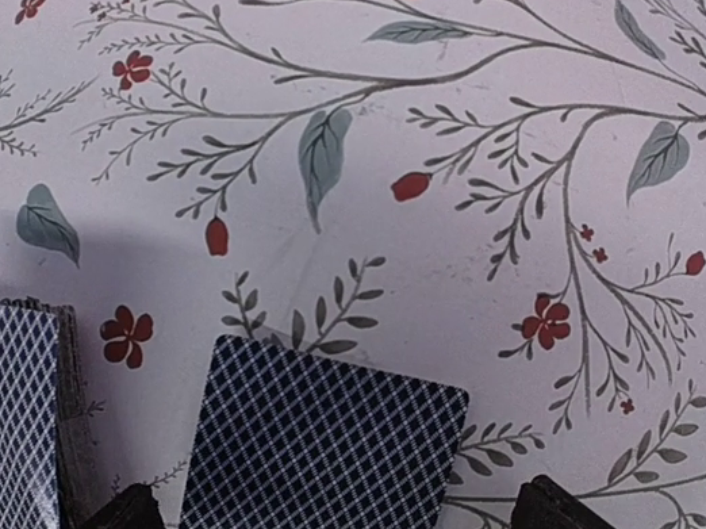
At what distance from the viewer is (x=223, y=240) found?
0.370 feet

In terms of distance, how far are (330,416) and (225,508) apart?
0.115ft

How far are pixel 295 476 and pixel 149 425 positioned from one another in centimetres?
4.2

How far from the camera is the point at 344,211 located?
112 millimetres

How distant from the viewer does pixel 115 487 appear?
0.344 ft

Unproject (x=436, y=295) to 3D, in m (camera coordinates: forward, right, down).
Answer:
(0.108, 0.020, 0.007)

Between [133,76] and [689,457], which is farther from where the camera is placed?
[133,76]

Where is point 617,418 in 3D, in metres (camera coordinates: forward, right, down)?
(0.101, 0.068, 0.039)

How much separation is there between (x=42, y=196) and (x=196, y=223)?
0.183 ft

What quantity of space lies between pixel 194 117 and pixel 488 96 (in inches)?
3.17

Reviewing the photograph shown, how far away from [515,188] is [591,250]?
25 millimetres

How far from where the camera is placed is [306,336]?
4.27 inches

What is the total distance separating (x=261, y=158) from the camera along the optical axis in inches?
4.54

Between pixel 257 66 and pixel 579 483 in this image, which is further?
pixel 257 66

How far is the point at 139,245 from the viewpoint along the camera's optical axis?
0.374ft

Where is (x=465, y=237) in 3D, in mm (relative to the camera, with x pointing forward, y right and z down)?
(110, 27, -7)

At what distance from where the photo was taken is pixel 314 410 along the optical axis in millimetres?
99

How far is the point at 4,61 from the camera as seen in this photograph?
128 mm

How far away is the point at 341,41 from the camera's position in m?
0.12

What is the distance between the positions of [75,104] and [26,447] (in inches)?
4.04
